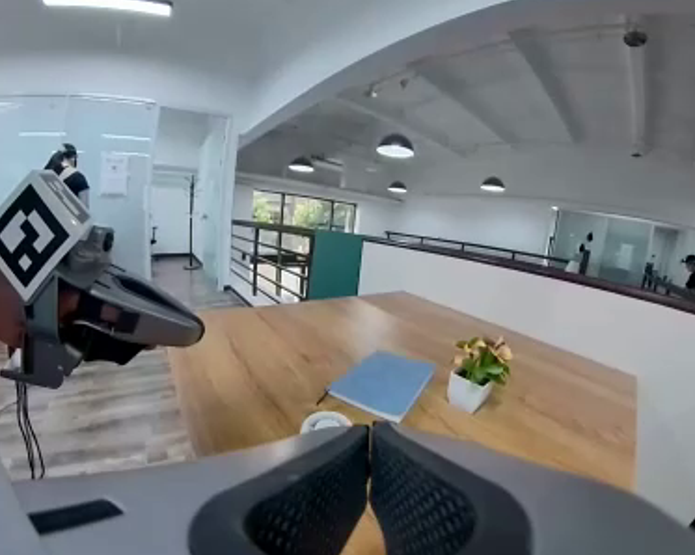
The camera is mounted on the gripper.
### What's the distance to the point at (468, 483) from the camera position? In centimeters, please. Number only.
6.0

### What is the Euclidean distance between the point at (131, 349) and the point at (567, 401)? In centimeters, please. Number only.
75.7

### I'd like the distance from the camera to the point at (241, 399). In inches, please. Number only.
17.8

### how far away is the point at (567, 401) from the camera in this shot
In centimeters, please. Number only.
47.9

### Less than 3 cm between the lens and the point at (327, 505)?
no

